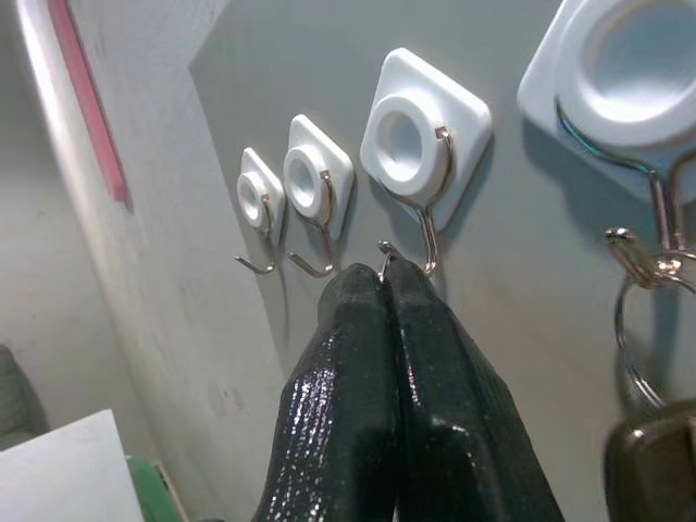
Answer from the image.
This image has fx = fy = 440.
Q: How far is the spot at pixel 606,85 from where the picture was taken?
A: approximately 0.077 metres
Q: Which would the camera see as farther away: the spot at pixel 642,370 or the spot at pixel 153,248?
A: the spot at pixel 153,248
Q: Nearer to camera: the spot at pixel 660,133, or the spot at pixel 424,164?
A: the spot at pixel 660,133
